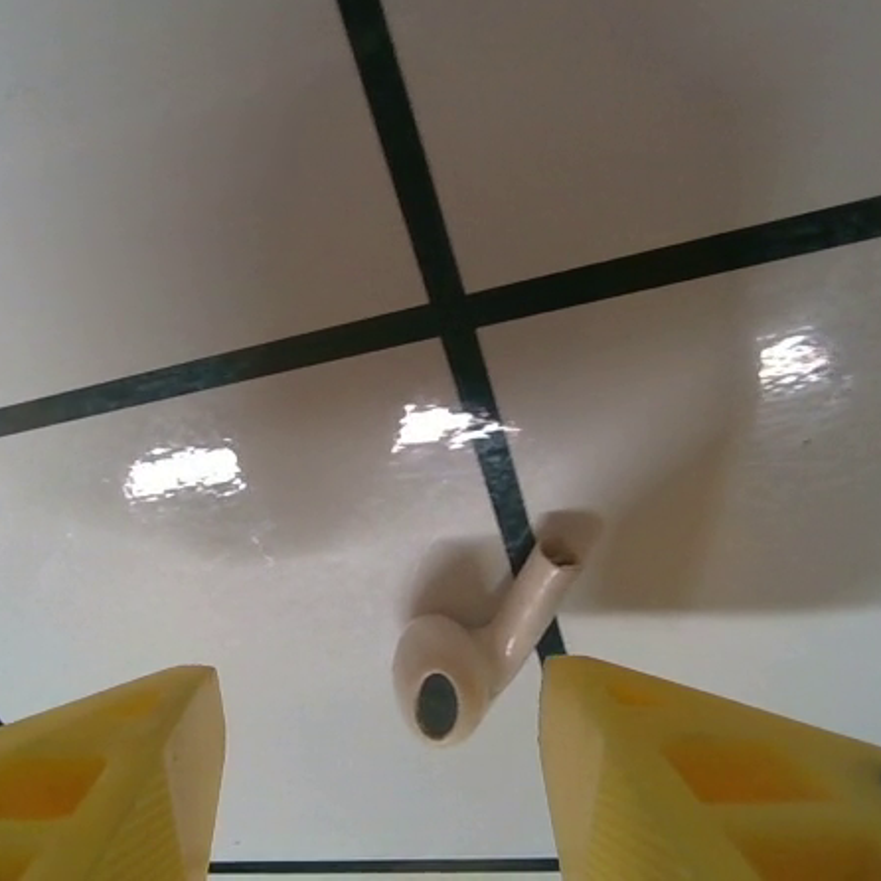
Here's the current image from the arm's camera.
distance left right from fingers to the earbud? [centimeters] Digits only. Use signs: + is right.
0.9

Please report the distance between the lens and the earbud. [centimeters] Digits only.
9.7

